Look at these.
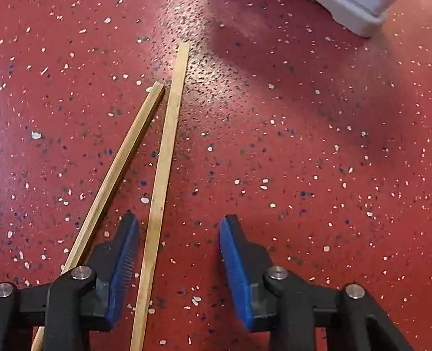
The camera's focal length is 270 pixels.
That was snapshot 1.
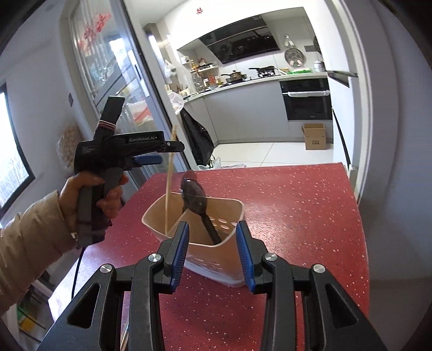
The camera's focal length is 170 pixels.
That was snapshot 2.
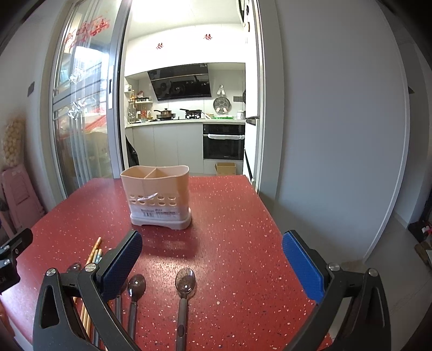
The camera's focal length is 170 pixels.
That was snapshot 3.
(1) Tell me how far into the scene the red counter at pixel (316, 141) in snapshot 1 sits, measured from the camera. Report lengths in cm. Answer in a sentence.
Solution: That's 14.4 cm.
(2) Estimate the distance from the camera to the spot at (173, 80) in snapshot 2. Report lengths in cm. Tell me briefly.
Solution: Close to 203.8 cm.
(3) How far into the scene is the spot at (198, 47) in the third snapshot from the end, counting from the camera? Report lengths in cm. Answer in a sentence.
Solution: Its depth is about 14.2 cm.
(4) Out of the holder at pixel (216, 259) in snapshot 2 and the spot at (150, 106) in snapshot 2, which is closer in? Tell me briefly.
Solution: Going with the holder at pixel (216, 259) in snapshot 2.
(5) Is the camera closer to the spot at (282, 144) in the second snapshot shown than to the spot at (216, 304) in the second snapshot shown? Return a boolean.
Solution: false
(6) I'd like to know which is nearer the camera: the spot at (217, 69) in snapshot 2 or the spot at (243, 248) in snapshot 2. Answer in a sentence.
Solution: Pretty sure it's the spot at (243, 248) in snapshot 2.
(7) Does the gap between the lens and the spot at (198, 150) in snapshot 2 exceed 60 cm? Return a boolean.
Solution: true
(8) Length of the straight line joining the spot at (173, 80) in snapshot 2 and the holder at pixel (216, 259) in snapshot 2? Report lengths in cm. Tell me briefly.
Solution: 251.1 cm
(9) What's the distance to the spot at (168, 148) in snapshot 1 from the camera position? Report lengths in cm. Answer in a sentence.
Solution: The camera is 12.9 cm from the spot at (168, 148) in snapshot 1.
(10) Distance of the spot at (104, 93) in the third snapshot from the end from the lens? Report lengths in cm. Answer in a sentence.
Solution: The depth is 13.0 cm.
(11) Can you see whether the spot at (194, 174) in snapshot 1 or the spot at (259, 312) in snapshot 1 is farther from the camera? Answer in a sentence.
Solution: My answer is the spot at (194, 174) in snapshot 1.
